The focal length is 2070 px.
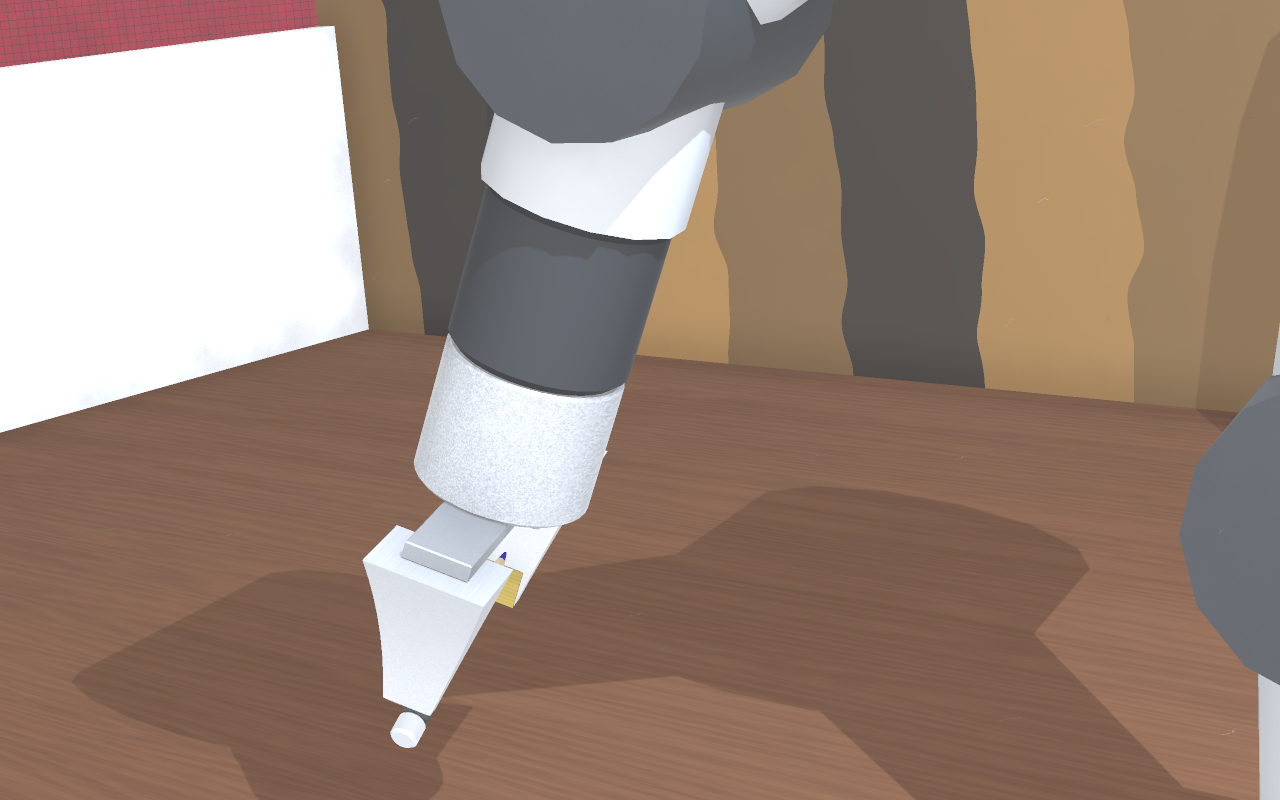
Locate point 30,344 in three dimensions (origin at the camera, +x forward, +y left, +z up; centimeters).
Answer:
(149.7, 44.1, 4.0)

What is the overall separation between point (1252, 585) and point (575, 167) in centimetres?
22.4

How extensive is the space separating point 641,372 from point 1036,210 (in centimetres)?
32.9

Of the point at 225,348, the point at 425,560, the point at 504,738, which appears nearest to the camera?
the point at 425,560

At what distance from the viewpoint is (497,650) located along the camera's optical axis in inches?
37.80

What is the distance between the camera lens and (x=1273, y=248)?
122.5 centimetres

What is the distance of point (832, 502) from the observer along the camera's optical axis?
114.8 cm

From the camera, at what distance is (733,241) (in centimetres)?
148.1

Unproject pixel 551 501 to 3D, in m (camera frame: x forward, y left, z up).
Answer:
(0.654, 0.028, -0.032)

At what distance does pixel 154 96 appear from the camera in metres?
1.56

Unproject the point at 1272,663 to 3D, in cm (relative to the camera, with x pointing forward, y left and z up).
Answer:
(52.4, -16.0, -6.7)

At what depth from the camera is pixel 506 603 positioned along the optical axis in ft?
2.42

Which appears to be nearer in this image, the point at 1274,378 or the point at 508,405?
the point at 1274,378

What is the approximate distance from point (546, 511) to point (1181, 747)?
0.29m

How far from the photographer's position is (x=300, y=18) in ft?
8.02

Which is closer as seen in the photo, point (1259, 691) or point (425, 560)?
point (1259, 691)

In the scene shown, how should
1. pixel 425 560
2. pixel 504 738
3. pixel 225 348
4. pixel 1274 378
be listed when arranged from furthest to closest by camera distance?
pixel 225 348
pixel 504 738
pixel 425 560
pixel 1274 378

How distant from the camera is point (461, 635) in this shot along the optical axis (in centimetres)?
63.2

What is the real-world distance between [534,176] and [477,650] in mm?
399

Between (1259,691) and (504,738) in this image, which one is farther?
(504,738)

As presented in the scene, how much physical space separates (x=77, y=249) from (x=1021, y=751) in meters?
0.94

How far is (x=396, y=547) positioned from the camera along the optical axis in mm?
632

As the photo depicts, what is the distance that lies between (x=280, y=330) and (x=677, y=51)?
1153 millimetres
